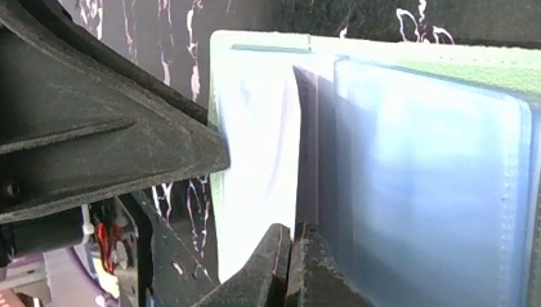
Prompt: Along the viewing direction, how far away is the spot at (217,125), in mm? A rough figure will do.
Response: 210 millimeters

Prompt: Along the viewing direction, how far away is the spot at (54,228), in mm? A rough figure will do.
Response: 388 millimeters

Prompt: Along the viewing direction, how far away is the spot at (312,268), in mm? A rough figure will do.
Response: 103 millimeters

